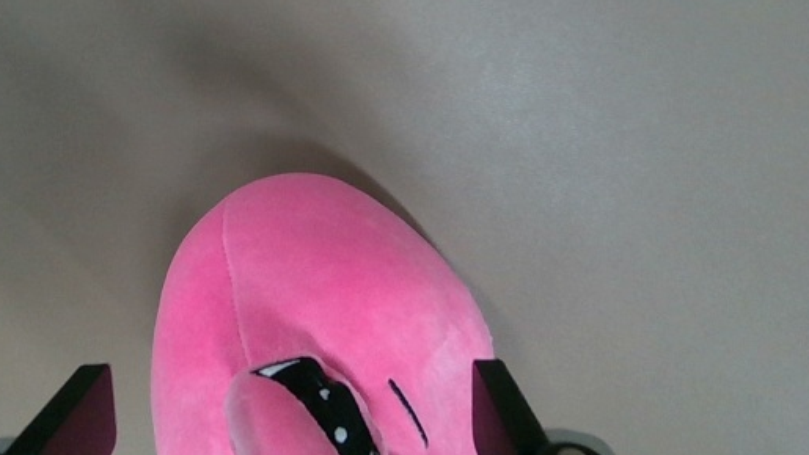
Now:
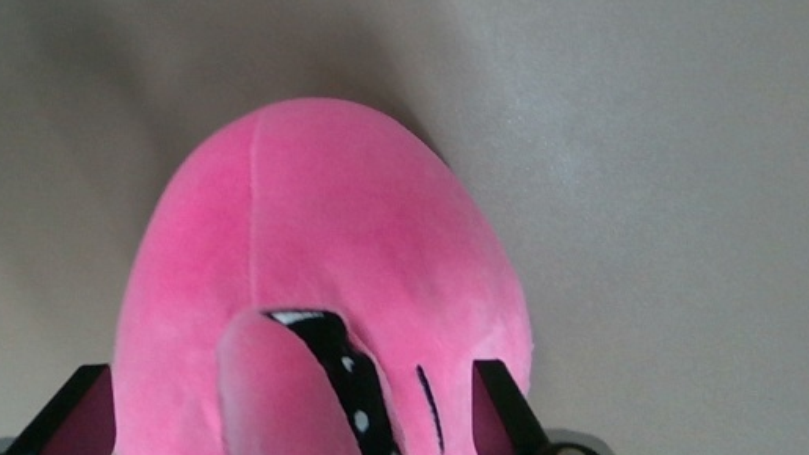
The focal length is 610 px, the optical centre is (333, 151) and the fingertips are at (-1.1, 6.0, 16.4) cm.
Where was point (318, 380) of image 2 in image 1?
[299, 413]
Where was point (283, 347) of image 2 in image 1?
[269, 394]
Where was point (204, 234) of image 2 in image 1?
[200, 315]
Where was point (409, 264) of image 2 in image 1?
[364, 302]
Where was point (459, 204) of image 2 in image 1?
[399, 242]
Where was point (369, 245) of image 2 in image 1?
[330, 296]
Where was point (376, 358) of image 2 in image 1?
[350, 382]
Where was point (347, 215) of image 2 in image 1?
[308, 276]
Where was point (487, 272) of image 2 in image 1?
[433, 290]
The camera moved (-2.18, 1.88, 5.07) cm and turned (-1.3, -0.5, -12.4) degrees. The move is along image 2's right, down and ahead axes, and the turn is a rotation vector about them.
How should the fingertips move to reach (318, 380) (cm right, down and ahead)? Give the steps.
Match in image 1: (299, 413)
Lens distortion: small
Without the rotation = (299, 413) rotated by (1.3, 0.5, 12.4) degrees = (251, 384)
Disparity in x = 251 - 318 = -67 px
Pixels from centre = 251 - 333 = -82 px
Depth = (focal length * move right - pixels from centre * move ahead) / disparity = (610 * (-2.18) - (-82) * 5.07) / (-67) = (-1329.8 - (-415.74)) / (-67) = -914.06 / (-67) = 13.6 cm
Right of the camera = (x - centre x) * depth / focal length = (318 - 333) * 13.6 / 610 = -0.3 cm
Down from the camera = (y - centre y) * depth / focal length = (380 - 151) * 13.6 / 610 = 5.1 cm
From the fingertips = (right, down, depth) - fingertips = (-0.3, 5.1, 13.6) - (-1.1, 6.0, 16.4) = (0.8, -0.9, -2.8) cm
Is that point where the fingertips would close? maybe
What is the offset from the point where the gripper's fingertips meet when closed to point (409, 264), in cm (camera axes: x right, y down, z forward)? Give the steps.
Match in image 1: (364, 302)
Lens distortion: small
Without the rotation = (364, 302) rotated by (1.3, 0.5, 12.4) degrees = (338, 291)
Disparity in x = 338 - 409 = -71 px
Pixels from centre = 338 - 333 = 5 px
Depth = (focal length * move right - pixels from centre * move ahead) / disparity = (610 * (-2.18) - 5 * 5.07) / (-71) = (-1329.8 - 25.35) / (-71) = -1355.15 / (-71) = 19.1 cm
Right of the camera = (x - centre x) * depth / focal length = (409 - 333) * 19.1 / 610 = 2.4 cm
Down from the camera = (y - centre y) * depth / focal length = (264 - 151) * 19.1 / 610 = 3.5 cm
From the fingertips = (right, down, depth) - fingertips = (2.4, 3.5, 19.1) - (-1.1, 6.0, 16.4) = (3.5, -2.5, 2.7) cm
Is that point where the fingertips would close? no
